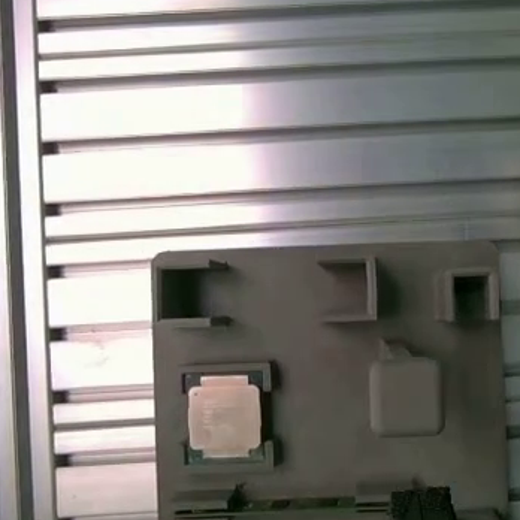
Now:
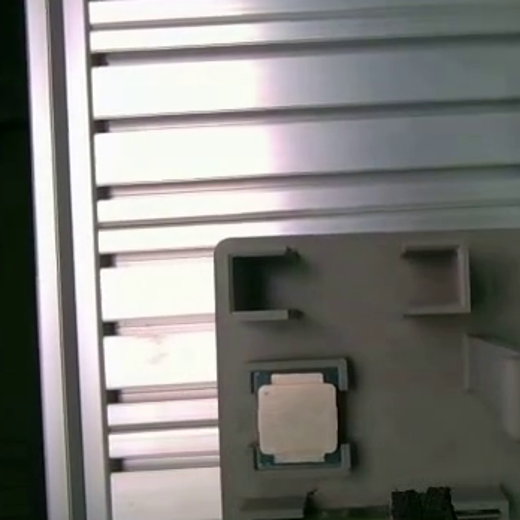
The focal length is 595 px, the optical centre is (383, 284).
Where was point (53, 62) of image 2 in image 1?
[5, 88]
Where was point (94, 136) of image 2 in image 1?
[43, 157]
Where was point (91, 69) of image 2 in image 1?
[40, 95]
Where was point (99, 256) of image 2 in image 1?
[47, 267]
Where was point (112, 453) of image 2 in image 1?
[58, 450]
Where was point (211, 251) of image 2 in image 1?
[149, 263]
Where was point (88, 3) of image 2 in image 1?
[38, 35]
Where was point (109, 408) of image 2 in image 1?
[56, 408]
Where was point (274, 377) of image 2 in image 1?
[203, 379]
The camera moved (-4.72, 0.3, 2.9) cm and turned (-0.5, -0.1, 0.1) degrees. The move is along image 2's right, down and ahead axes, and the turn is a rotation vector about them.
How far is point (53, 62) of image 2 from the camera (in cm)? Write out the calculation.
In image 1: (5, 88)
Lens distortion: too large to triangulate
Depth by eye: about 34.7 cm
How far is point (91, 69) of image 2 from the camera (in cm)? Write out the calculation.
In image 1: (40, 95)
Lens distortion: small
Without the rotation = (40, 95) rotated by (0.5, 0.1, -0.1) degrees = (40, 90)
Shift in x = 40 - 91 = -51 px
Pixels from centre = 40 - 383 = -343 px
Depth = (focal length * move right - pixels from centre * move ahead) / shift = (595 * (-4.72) - (-343) * 2.9) / (-51) = (-2808.4 - (-994.7)) / (-51) = -1813.7 / (-51) = 35.6 cm
